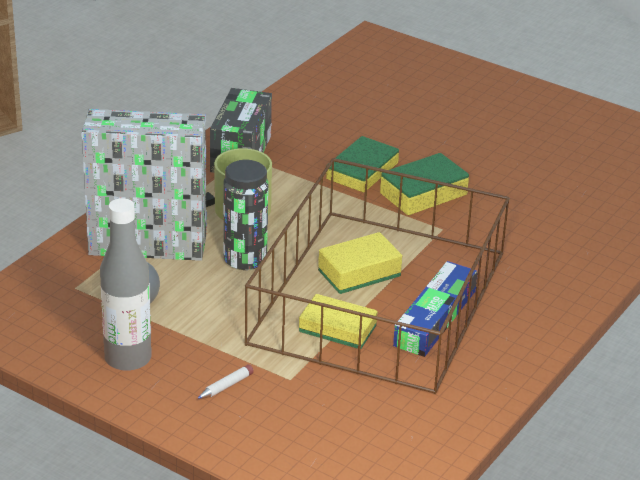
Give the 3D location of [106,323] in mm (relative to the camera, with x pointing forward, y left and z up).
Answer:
(2072, 266, -104)

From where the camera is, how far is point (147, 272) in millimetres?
2043

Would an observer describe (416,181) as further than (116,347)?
Yes

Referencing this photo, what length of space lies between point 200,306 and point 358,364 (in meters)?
0.248

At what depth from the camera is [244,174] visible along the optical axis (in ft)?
7.255

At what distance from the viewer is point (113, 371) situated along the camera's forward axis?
209.9 cm

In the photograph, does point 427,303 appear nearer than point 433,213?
Yes

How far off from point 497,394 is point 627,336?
1.717 meters

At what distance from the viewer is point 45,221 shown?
4.037 meters

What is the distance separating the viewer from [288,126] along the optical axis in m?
2.606

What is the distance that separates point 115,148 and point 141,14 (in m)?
2.812

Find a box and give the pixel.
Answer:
(434, 308)

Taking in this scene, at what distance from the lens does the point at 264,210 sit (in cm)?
223.9

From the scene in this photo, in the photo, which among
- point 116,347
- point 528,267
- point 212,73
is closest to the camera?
point 116,347

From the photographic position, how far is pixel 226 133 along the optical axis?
2.443 meters

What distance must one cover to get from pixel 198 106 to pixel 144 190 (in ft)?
7.538

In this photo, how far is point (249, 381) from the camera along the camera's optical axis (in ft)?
6.863

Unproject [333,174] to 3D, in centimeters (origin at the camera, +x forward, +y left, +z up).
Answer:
(236.3, -1.9, 9.3)
